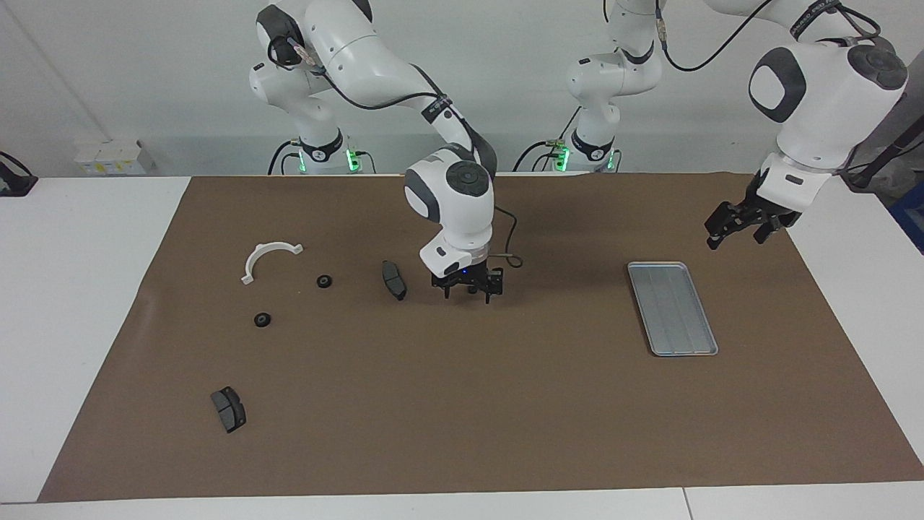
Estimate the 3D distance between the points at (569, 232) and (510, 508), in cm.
64.9
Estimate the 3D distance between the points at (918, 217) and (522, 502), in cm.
252.2
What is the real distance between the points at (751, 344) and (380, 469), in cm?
81.5
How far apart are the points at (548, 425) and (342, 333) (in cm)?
46.4
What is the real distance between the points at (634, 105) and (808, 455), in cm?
142.8
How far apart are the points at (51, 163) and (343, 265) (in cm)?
176.4
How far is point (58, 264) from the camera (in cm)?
103.9
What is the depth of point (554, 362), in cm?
92.4
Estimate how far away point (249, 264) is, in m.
1.04
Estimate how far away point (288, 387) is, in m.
0.88
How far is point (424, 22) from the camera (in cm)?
152.2
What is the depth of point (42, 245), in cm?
107.2
